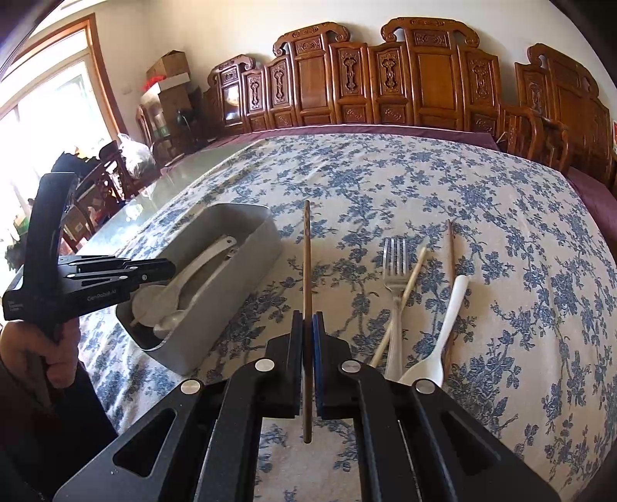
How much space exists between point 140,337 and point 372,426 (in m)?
0.261

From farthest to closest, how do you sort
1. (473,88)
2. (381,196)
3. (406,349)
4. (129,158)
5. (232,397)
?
(129,158), (473,88), (381,196), (406,349), (232,397)

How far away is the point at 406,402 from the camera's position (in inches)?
2.50

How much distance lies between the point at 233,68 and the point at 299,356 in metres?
1.949

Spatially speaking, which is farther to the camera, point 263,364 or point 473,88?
point 473,88

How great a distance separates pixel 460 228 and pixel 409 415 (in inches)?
10.72

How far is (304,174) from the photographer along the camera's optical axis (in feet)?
1.465

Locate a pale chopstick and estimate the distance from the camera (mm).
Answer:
(409, 286), 215 mm

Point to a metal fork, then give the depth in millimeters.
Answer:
(394, 270), 235 millimeters

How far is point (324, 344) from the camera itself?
0.093 m

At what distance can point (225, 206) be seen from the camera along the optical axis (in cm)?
31.0

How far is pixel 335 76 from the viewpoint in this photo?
3.377ft

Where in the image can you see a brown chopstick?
(307,255)

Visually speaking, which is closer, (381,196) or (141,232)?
(381,196)

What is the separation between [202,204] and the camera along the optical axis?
17.91 inches

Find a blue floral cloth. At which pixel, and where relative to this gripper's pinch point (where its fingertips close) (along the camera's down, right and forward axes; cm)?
[386,174], offset (-19.1, 14.1, 26.1)

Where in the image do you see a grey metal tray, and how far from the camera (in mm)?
[247,263], 236 mm

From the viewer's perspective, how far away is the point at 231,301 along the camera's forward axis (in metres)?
0.226

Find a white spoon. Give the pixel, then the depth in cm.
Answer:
(449, 321), 17.3 cm

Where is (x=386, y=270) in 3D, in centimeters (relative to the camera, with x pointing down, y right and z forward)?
(1.1, 8.3, 23.7)

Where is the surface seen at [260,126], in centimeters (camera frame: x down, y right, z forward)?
(-93.8, -32.4, 145.3)

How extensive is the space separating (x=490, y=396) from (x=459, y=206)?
0.837 ft

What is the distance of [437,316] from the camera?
0.188 metres
